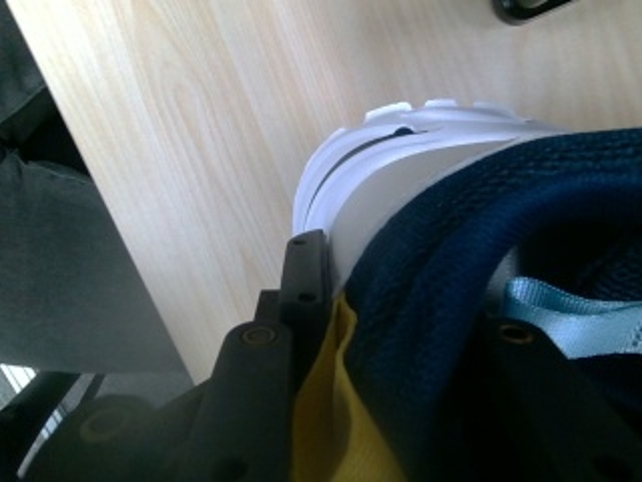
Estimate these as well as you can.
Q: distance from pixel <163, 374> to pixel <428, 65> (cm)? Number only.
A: 32.3
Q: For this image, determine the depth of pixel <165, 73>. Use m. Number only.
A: 0.245
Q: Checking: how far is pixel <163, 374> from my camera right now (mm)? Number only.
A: 380
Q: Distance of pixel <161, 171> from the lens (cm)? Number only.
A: 25.9
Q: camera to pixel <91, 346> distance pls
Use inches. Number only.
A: 14.4
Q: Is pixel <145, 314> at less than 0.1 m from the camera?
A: no
